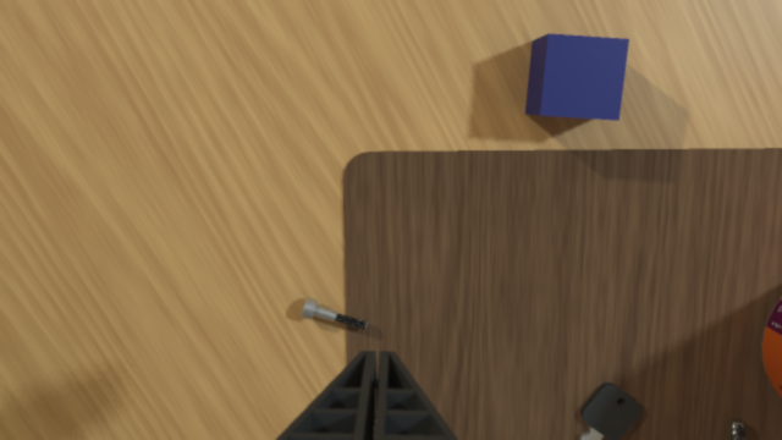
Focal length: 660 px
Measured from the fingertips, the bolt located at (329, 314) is 0.13 m away.
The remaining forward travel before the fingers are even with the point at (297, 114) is 0.13 m.
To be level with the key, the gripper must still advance 0.13 m.
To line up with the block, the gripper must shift right.
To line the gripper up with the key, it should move 0.10 m to the right and 0.07 m down.
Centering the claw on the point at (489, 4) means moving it 0.04 m to the right and 0.11 m up.
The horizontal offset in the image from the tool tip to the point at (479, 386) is 0.04 m to the right.
